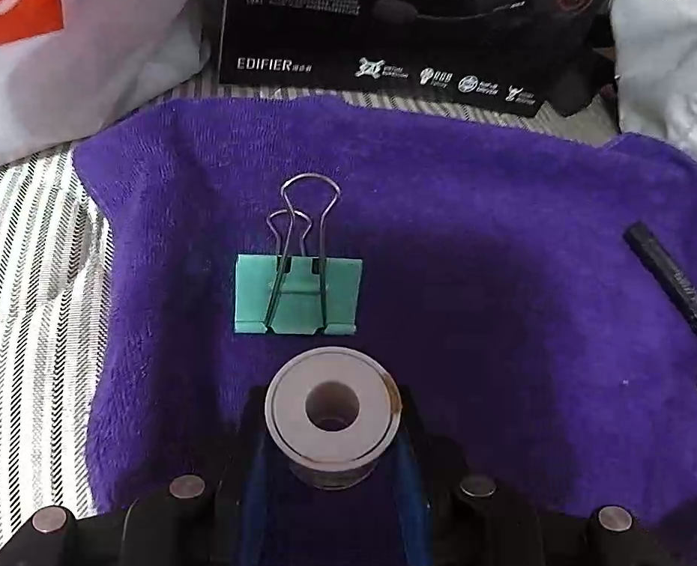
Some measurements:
Comparing pixel (x=302, y=361) and pixel (x=499, y=296), the more distant object is pixel (x=499, y=296).
The vector from pixel (x=601, y=463) to pixel (x=2, y=449) has a length of 22.1 cm.
Pixel (x=601, y=463) appears at a camera distance of 15.6 cm.
Looking through the camera, pixel (x=546, y=412) is about 16.3 cm away.
In this image, pixel (x=182, y=150) is behind pixel (x=2, y=449) by roughly 3.9 cm.
The straight-line distance between pixel (x=387, y=168) and pixel (x=182, y=150) is 8.5 cm.
The 3D distance between pixel (x=499, y=296) and pixel (x=302, y=361) comes to 11.4 cm.
